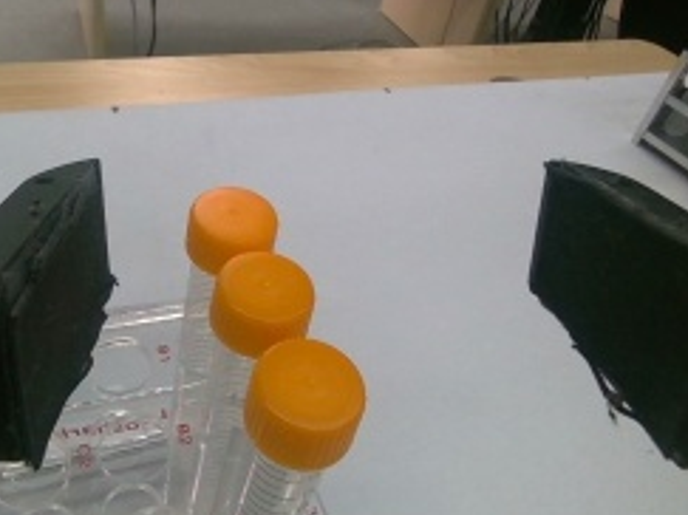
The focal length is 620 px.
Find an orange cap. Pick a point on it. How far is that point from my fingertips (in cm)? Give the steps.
Where the fingertips would meet: pixel (311, 200), depth ≈ 11.2 cm
Orange cap: pixel (304, 400), depth ≈ 10.5 cm
Ahead = object depth − fingertip depth = 10.5 − 11.2 = -0.7 cm
Right of the fingertips ≈ -0.2 cm
Down from the fingertips ≈ 3.4 cm
Distance = √(ahead² + right² + down²) = √((-0.7)² + (-0.2)² + 3.4²) = 3.5 cm
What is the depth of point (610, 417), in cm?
25.7
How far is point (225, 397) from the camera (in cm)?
13.8
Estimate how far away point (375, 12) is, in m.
2.444
